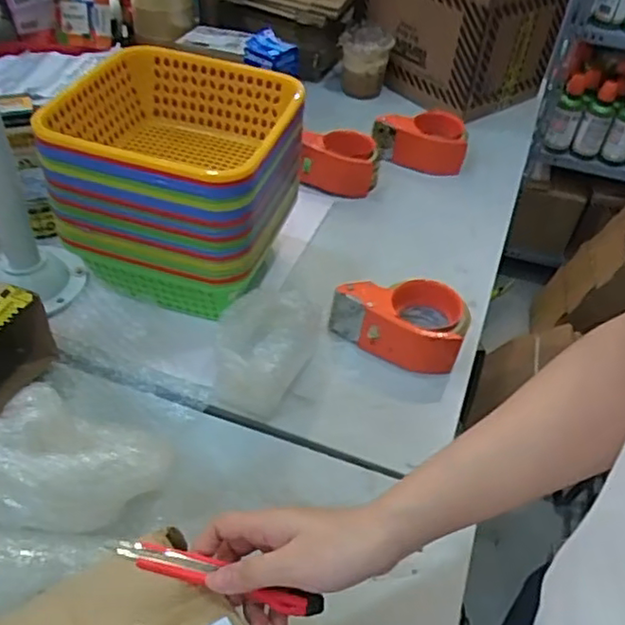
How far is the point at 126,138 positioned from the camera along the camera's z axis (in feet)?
2.363

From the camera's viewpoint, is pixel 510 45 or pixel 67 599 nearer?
pixel 67 599

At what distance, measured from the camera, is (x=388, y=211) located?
946mm

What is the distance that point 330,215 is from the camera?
914 millimetres

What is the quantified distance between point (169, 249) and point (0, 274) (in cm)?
24.3

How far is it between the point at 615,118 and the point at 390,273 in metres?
1.155

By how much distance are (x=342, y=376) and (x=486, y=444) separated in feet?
1.013

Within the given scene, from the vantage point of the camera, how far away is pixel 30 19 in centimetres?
101.2

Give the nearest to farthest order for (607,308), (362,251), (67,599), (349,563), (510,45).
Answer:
(349,563), (67,599), (362,251), (510,45), (607,308)

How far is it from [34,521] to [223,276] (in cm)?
28.4

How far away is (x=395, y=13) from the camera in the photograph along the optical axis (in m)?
1.149

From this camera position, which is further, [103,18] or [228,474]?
[103,18]

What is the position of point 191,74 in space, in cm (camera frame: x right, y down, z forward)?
(-13.8, -27.3, 72.7)

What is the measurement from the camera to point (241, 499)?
0.578 m

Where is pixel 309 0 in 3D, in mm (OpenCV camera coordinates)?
(-6, -570, 1160)

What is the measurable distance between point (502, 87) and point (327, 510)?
100.4 centimetres

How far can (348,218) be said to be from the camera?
36.22 inches

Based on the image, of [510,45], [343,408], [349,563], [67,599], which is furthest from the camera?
[510,45]

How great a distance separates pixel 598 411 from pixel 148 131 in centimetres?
58.3

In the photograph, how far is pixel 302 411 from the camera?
0.648m

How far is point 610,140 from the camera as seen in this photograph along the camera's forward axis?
1.695m

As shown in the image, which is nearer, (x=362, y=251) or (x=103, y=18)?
(x=362, y=251)

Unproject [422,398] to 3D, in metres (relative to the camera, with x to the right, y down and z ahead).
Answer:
(0.119, 0.092, 0.683)
